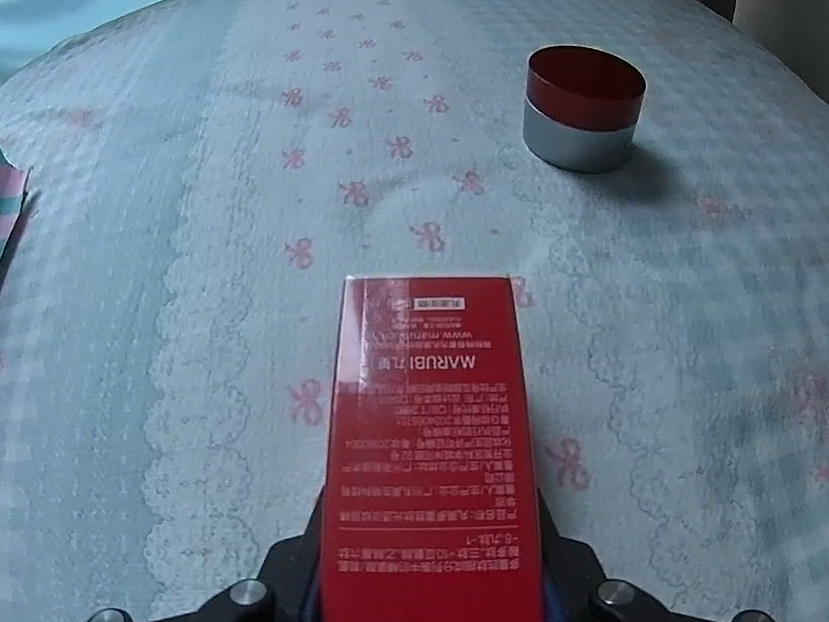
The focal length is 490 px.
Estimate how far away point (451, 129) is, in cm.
20.5
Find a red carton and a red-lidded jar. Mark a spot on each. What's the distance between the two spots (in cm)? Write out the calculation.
Red carton: at (431, 508), depth ≈ 8.9 cm
Red-lidded jar: at (584, 106), depth ≈ 16.5 cm
Gap across the image ≈ 14.6 cm
Depth gap = 16.5 - 8.9 = 7.6 cm
Distance = √(gap across the image² + depth gap²) = √(14.6² + 7.6²) = 16.5 cm
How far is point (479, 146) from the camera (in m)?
0.199
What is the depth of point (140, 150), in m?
0.213
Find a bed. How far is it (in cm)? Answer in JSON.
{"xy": [782, 392], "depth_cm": 13.7}
